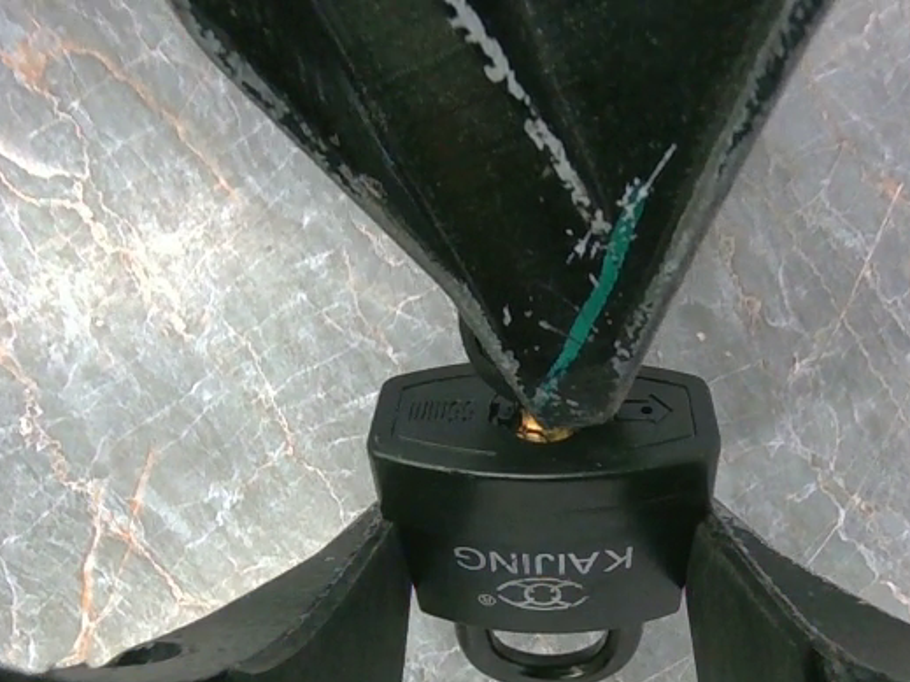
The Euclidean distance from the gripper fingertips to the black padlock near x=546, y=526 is 1.1 inches.
